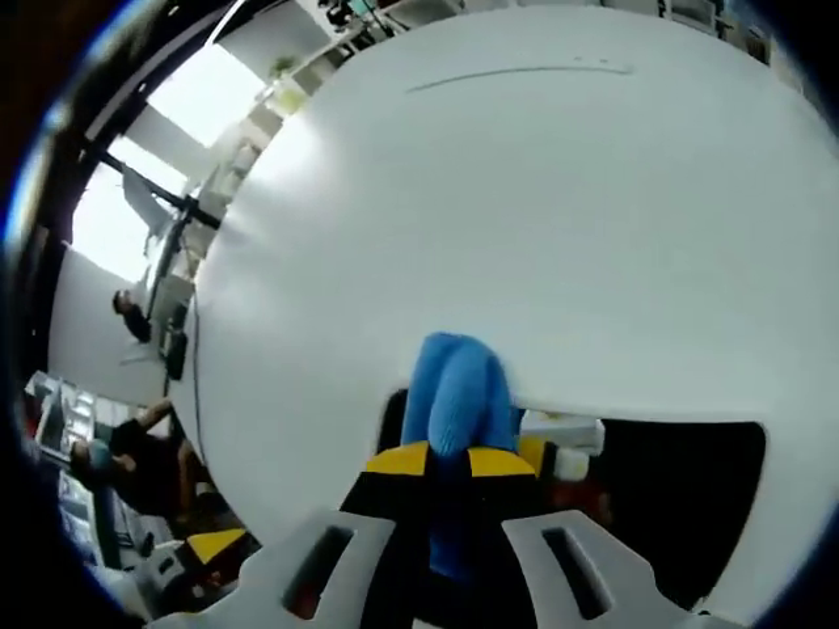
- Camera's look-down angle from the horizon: 57°
